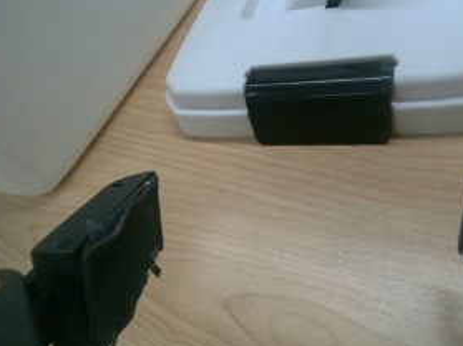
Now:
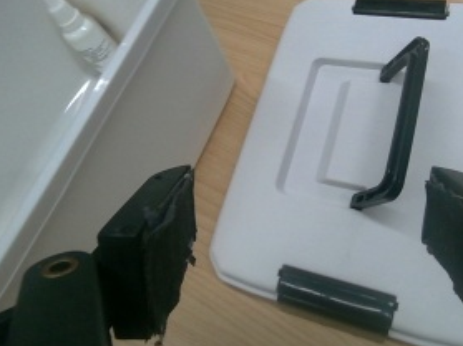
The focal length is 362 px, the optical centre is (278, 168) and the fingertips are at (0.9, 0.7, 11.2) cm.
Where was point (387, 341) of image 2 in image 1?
[395, 140]
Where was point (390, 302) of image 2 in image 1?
[388, 63]
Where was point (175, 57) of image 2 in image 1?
out of view
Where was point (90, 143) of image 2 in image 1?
out of view
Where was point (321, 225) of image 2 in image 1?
[293, 29]
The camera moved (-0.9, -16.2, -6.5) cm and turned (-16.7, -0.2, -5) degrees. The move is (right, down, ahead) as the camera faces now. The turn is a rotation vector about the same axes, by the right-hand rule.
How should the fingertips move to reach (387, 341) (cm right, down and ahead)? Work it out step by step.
Match in image 1: (395, 140)
Lens distortion: small
Corrected for the turn = (395, 140) rotated by (16.7, 0.2, 5) degrees = (411, 40)
Parallax in y = 40 - 341 = -301 px
Pixels from centre = 40 - 168 = -128 px
Depth = (focal length * move down - pixels from centre * move ahead) / parallax = (362 * (-16.2) - (-128) * (-6.5)) / (-301) = (-5864.4 - 832) / (-301) = -6696.4 / (-301) = 22.2 cm
Right of the camera ≈ 6.8 cm
Down from the camera ≈ 10.8 cm
From the fingertips = (right, down, depth) - fingertips = (6.8, 10.8, 22.2) - (0.9, 0.7, 11.2) = (5.9, 10.1, 11.0) cm
Between the fingers? no
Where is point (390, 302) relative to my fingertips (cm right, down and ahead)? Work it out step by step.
Match in image 1: (388, 63)
Lens distortion: small
Corrected for the turn = (388, 63) rotated by (16.7, 0.2, 5) degrees = (420, -54)
Parallax in y = -54 - 302 = -356 px
Pixels from centre = -54 - 168 = -222 px
Depth = (focal length * move down - pixels from centre * move ahead) / parallax = (362 * (-16.2) - (-222) * (-6.5)) / (-356) = (-5864.4 - 1443) / (-356) = -7307.4 / (-356) = 20.5 cm
Right of the camera = (x - centre x) * depth / focal length = (390 - 278) * 20.5 / 362 = 6.3 cm
Down from the camera = (y - centre y) * depth / focal length = (302 - 168) * 20.5 / 362 = 7.6 cm
From the fingertips = (right, down, depth) - fingertips = (6.3, 7.6, 20.5) - (0.9, 0.7, 11.2) = (5.4, 6.9, 9.3) cm
Between the fingers? no
